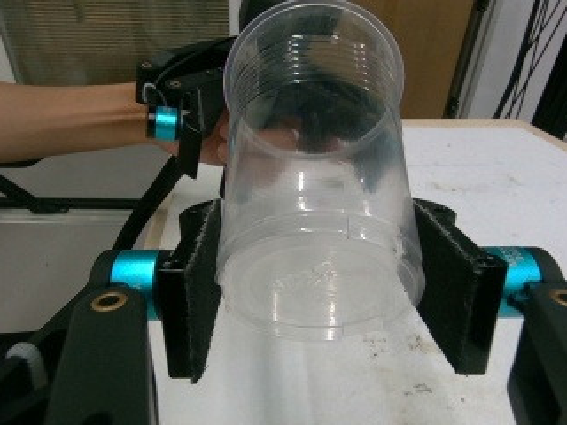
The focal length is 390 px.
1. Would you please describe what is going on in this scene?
A see-through plastic container is positioned between the two black jaws of a gripper, above a tabletop. Behind it, a person's arm reaches in from the left beside another piece of black equipment with a bright blue part.
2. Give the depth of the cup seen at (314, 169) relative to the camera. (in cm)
8.6
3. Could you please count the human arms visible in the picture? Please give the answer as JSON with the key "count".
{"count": 1}
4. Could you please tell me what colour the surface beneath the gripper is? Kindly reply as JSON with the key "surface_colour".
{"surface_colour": "white"}
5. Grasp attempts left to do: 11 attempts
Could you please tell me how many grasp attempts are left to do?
There are 11 grasp attempts left to do.
